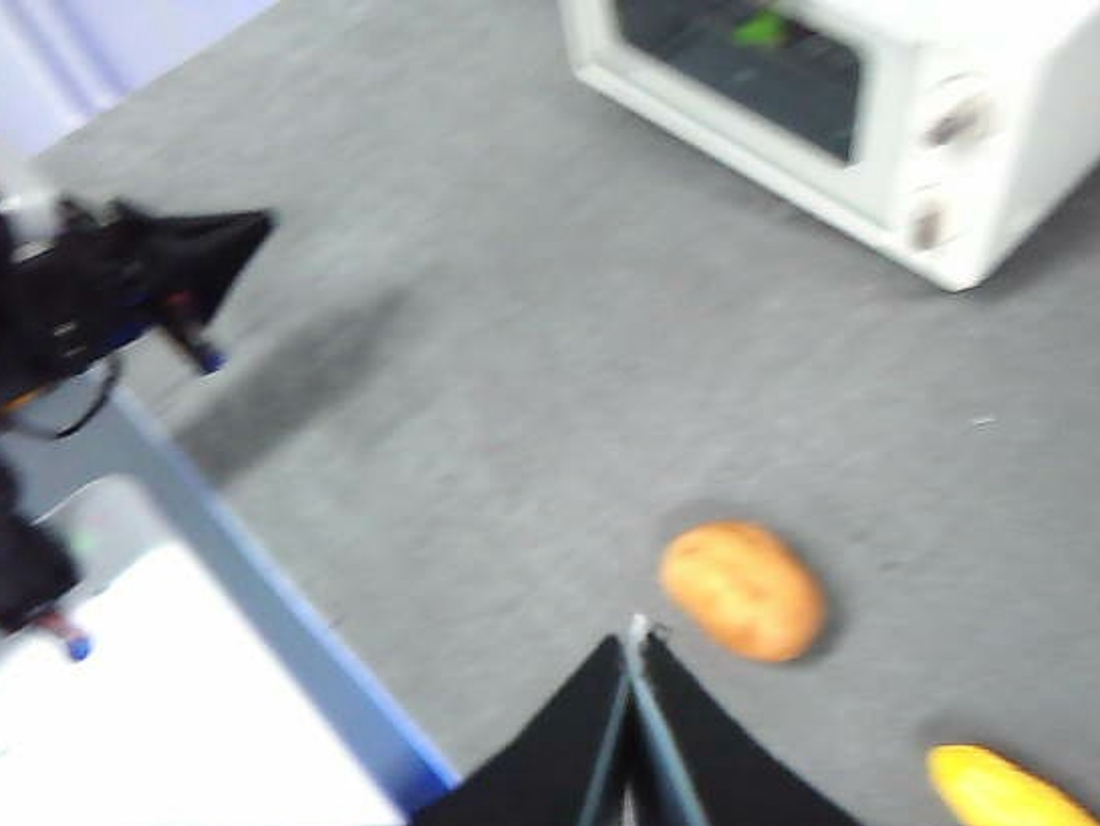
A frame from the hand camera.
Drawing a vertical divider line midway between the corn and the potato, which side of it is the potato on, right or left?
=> left
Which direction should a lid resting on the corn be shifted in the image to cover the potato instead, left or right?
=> left
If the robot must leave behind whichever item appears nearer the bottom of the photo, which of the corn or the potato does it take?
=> the potato
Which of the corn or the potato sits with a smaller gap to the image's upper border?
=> the potato
